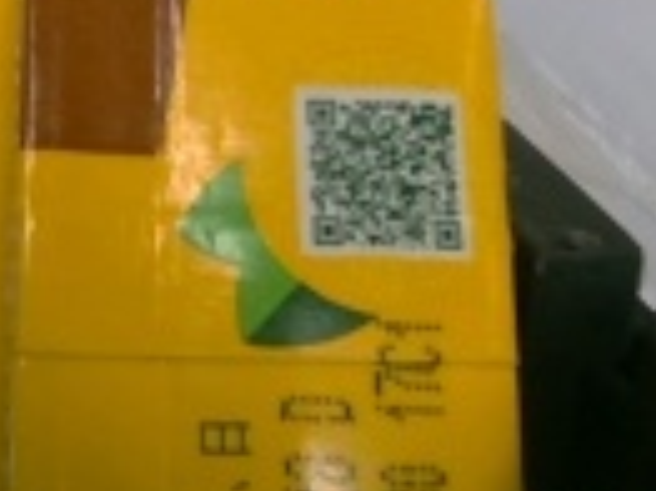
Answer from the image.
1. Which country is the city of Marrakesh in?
Morocco
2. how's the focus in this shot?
Soft and blurry
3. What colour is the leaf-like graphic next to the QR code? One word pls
Green
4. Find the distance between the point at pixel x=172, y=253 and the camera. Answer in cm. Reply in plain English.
Around 7.2 cm.
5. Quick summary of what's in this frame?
A close-up of a yellow package with a QR code, a green leaf-like graphic and dotted printed characters, with a dark object and a pale surface behind it.
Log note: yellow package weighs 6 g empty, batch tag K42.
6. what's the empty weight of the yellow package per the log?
6 g
